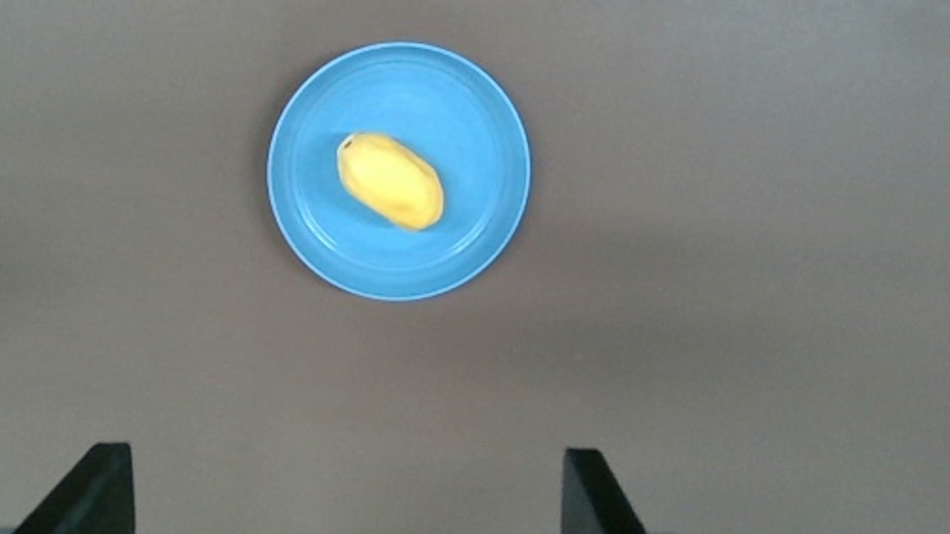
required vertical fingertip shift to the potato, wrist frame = 3.2 cm up
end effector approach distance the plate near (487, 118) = 40.6 cm
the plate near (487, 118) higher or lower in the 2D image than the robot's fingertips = Higher
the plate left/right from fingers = 7.9 cm right
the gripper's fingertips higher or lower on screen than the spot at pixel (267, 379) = Lower
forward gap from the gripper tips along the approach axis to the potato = 35.8 cm
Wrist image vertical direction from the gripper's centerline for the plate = Up
